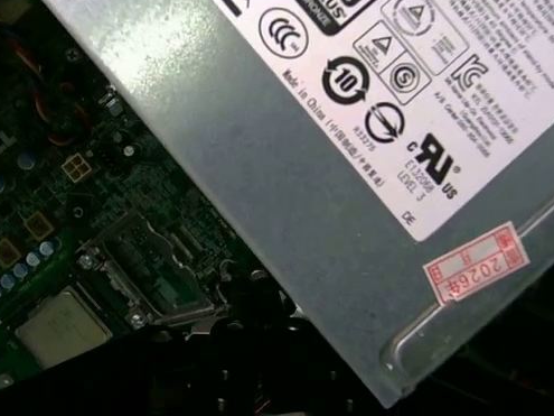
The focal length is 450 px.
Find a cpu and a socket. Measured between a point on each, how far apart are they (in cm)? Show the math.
Cpu: at (63, 327), depth ≈ 19.6 cm
Socket: at (152, 270), depth ≈ 20.3 cm
Difference in the image plane ≈ 4.5 cm
Depth difference = 20.3 - 19.6 = 0.7 cm
Distance = √(difference in the image plane² + depth difference²) = √(4.5² + 0.7²) = 4.6 cm
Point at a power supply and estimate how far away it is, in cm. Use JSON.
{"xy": [326, 102], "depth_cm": 6.3}
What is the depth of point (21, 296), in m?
0.199
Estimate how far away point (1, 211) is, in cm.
19.9
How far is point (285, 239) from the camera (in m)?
0.063
